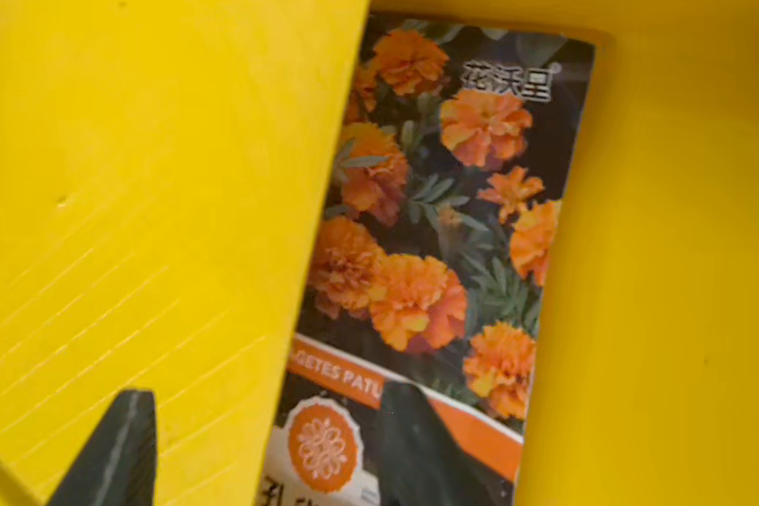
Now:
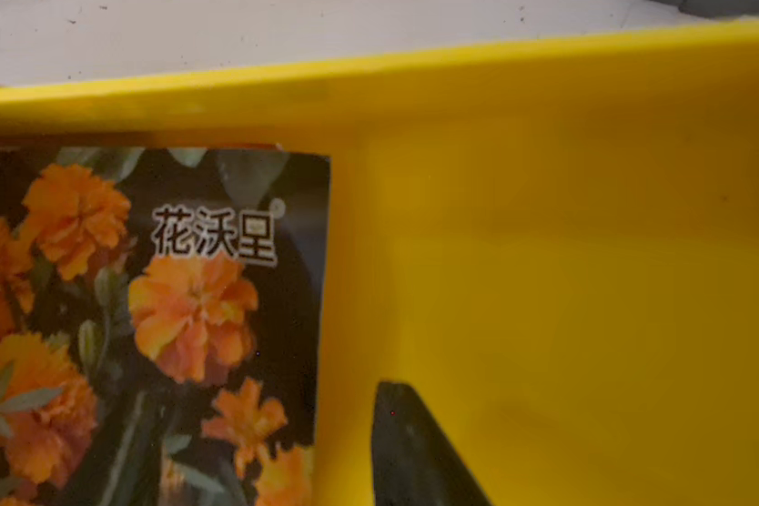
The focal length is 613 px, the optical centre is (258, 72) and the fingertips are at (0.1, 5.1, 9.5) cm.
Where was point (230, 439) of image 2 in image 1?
[498, 201]
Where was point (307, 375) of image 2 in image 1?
[560, 171]
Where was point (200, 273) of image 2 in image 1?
[492, 102]
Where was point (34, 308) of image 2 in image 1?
[374, 108]
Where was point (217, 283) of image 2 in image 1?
[503, 110]
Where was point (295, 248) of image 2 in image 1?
[564, 93]
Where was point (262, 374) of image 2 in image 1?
[527, 164]
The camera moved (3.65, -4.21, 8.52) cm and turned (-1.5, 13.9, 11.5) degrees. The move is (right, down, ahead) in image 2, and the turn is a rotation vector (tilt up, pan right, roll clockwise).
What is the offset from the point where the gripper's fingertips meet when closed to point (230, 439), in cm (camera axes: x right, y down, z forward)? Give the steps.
Match in image 1: (498, 201)
Lens distortion: small
Corrected for the turn = (498, 201) rotated by (1.5, -13.9, -11.5) degrees = (356, 144)
Parallax in y = 144 - 439 = -295 px
Pixels from centre = 144 - 72 = 72 px
Depth = (focal length * move down - pixels from centre * move ahead) / parallax = (613 * (-4.21) - 72 * 8.52) / (-295) = (-2580.73 - 613.44) / (-295) = -3194.17 / (-295) = 10.8 cm
Right of the camera ~ -0.5 cm
Down from the camera ~ 6.0 cm
From the fingertips = (right, down, depth) - fingertips = (-0.5, 6.0, 10.8) - (0.1, 5.1, 9.5) = (-0.6, 0.9, 1.3) cm
Would the fingertips close on that exact spot? maybe
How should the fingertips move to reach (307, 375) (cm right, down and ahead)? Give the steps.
Match in image 1: (560, 171)
Lens distortion: small
Corrected for the turn = (560, 171) rotated by (1.5, -13.9, -11.5) degrees = (403, 104)
Parallax in y = 104 - 375 = -271 px
Pixels from centre = 104 - 72 = 32 px
Depth = (focal length * move down - pixels from centre * move ahead) / parallax = (613 * (-4.21) - 32 * 8.52) / (-271) = (-2580.73 - 272.64) / (-271) = -2853.37 / (-271) = 10.5 cm
Right of the camera ~ 0.8 cm
Down from the camera ~ 4.8 cm
From the fingertips = (right, down, depth) - fingertips = (0.8, 4.8, 10.5) - (0.1, 5.1, 9.5) = (0.7, -0.3, 1.0) cm
Would the fingertips close on that exact spot? maybe
